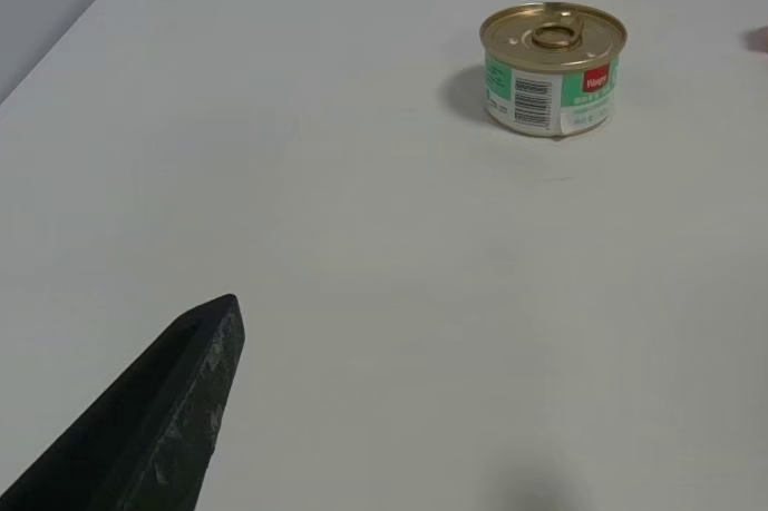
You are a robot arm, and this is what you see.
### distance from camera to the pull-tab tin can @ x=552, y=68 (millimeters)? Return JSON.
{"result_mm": 315}

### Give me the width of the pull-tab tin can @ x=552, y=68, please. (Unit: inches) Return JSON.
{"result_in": 2.4}

